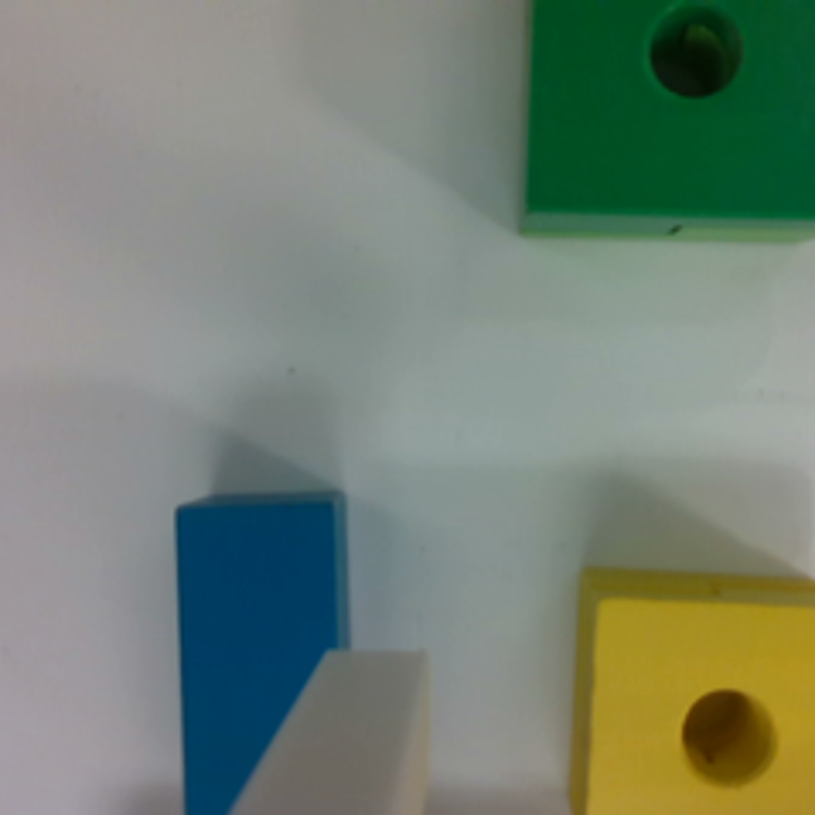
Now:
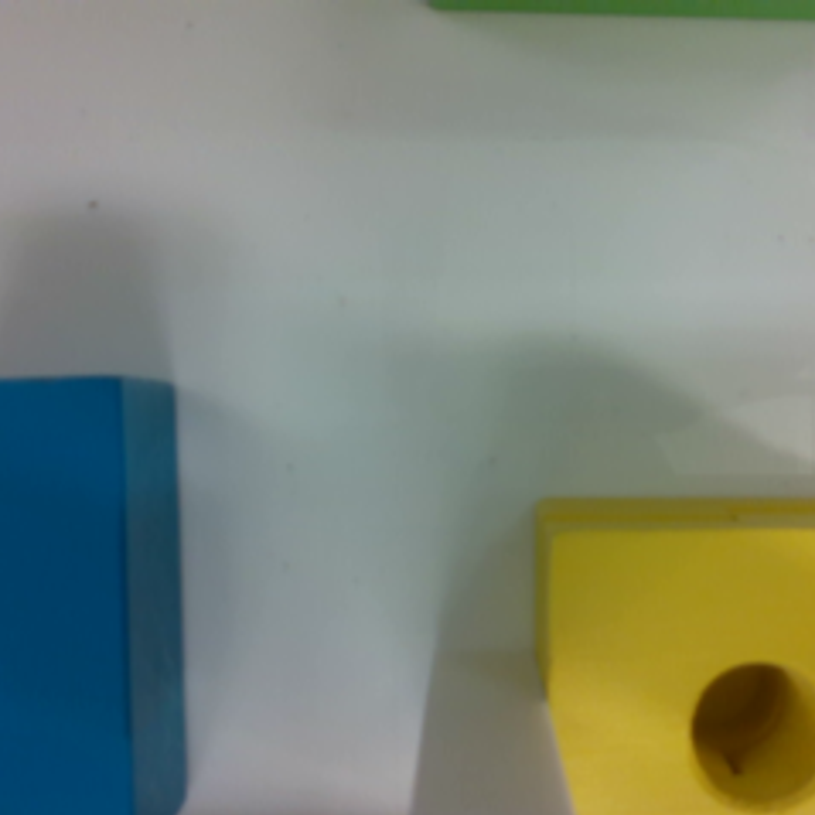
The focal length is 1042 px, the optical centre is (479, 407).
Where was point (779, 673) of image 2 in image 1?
[741, 696]
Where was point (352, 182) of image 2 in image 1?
[465, 359]
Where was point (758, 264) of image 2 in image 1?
[738, 418]
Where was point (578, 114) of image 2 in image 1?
[617, 316]
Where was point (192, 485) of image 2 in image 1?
[354, 561]
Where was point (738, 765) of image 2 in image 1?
[711, 757]
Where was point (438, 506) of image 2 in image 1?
[518, 578]
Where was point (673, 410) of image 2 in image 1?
[679, 516]
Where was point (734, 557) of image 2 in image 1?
[716, 624]
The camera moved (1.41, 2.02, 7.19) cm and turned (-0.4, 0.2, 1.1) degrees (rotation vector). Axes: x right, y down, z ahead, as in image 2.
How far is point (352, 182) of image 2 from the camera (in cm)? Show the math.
In image 1: (465, 359)
Lens distortion: small
Corrected for the turn = (465, 359) rotated by (0.4, -0.2, -1.1) degrees = (460, 352)
Disparity in y = 352 - 182 = 170 px
Pixels from centre = 352 - 407 = -55 px
Depth = (focal length · move down - pixels from centre · move ahead) / disparity = (1042 · 2.02 - (-55) · 7.19) / 170 = (2104.84 - (-395.45)) / 170 = 2500.29 / 170 = 14.7 cm
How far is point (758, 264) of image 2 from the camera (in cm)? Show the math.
In image 1: (738, 418)
Lens distortion: small
Corrected for the turn = (738, 418) rotated by (0.4, -0.2, -1.1) degrees = (734, 406)
Disparity in y = 406 - 264 = 142 px
Pixels from centre = 406 - 407 = -1 px
Depth = (focal length · move down - pixels from centre · move ahead) / disparity = (1042 · 2.02 - (-1) · 7.19) / 142 = (2104.84 - (-7.19)) / 142 = 2112.03 / 142 = 14.9 cm
